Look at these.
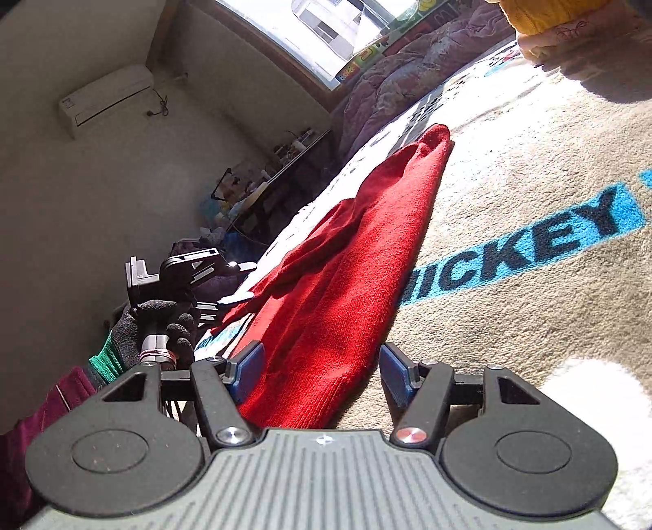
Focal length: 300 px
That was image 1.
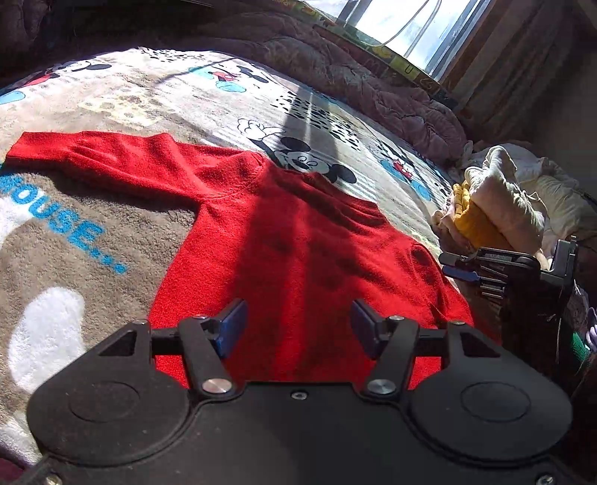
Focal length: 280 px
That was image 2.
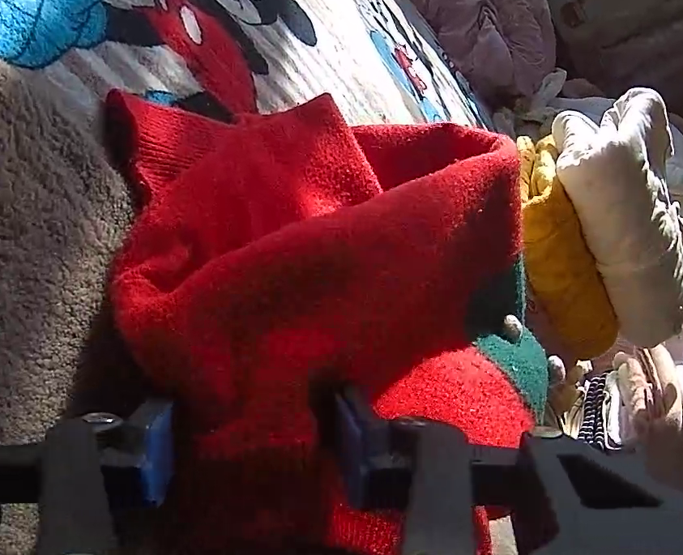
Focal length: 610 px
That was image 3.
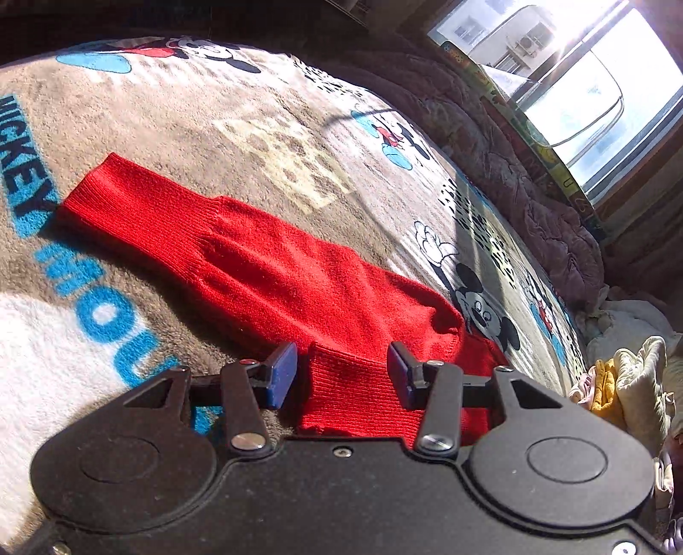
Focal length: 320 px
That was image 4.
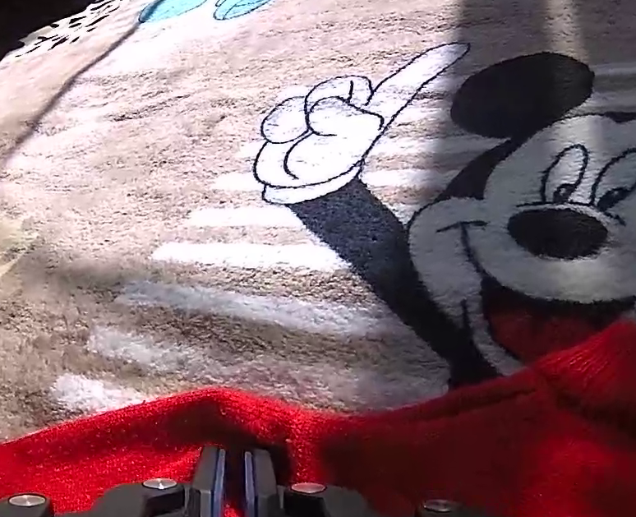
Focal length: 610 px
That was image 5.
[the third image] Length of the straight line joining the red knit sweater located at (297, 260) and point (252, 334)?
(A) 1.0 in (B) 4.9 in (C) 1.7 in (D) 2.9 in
(A)
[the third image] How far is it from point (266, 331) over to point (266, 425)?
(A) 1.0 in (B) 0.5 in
(A)
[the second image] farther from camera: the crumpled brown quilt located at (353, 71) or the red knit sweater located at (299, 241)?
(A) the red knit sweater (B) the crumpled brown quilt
(B)
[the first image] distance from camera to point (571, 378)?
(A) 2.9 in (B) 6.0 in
(A)
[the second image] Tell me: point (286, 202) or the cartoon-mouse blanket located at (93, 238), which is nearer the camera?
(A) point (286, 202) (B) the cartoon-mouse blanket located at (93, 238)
(B)
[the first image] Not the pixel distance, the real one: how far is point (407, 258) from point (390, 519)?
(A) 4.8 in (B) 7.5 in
(B)
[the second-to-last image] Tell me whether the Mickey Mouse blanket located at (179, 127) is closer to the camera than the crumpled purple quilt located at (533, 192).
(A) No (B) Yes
(B)
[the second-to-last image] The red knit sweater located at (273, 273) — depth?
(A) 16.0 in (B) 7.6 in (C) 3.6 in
(B)
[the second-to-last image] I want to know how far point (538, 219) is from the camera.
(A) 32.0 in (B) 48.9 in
(B)
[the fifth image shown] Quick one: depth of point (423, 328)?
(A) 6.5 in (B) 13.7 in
(A)
